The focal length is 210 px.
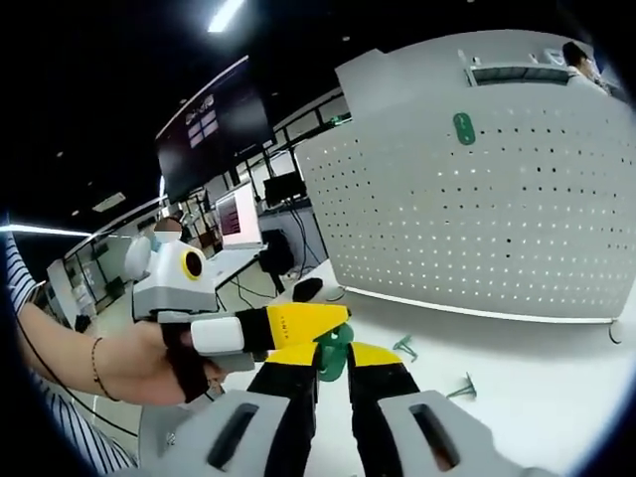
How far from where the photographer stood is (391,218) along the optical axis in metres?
0.36

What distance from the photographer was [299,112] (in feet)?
12.59

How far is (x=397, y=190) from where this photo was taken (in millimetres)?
325

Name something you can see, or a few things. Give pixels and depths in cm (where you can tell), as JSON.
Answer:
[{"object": "pegboard", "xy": [517, 199]}, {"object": "green plate", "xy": [332, 350], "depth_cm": 11.8}, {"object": "tabletop", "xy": [537, 378]}]

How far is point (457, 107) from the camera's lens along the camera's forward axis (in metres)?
0.20

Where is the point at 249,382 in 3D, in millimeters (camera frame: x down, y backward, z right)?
(262, -314, -153)

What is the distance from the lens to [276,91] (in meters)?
2.80

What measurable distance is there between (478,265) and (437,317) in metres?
0.13

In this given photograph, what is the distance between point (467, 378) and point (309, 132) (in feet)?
15.16

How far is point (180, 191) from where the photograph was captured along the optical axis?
69.3 centimetres

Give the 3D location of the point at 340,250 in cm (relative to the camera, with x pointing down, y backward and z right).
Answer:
(1.6, -48.6, 2.3)

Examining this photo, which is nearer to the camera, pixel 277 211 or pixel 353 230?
pixel 353 230

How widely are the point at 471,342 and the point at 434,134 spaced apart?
32.7cm

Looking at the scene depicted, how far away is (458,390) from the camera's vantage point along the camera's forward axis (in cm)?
19.6

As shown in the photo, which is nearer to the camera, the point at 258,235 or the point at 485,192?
the point at 485,192

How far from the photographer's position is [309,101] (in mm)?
3500

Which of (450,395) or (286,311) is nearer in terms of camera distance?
(286,311)

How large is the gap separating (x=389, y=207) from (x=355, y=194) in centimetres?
7.2
